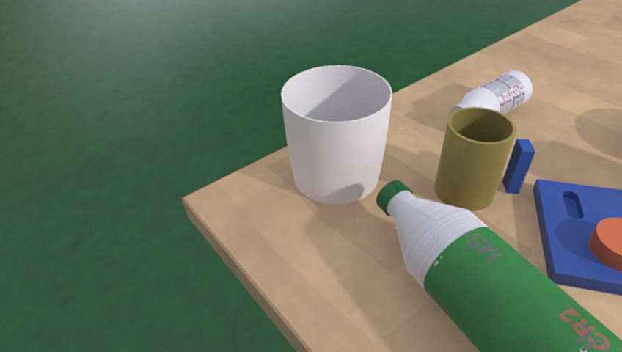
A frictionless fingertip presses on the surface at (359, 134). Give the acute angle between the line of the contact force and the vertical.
Approximately 89°

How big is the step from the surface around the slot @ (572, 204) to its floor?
Approximately 8 millimeters

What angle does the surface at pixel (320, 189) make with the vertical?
Approximately 5°

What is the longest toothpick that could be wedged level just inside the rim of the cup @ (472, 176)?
Approximately 52 millimeters

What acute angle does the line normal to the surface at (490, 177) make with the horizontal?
Approximately 0°

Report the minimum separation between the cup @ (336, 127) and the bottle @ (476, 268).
Approximately 31 millimeters

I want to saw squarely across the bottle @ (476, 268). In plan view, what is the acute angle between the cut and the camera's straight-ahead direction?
Approximately 61°

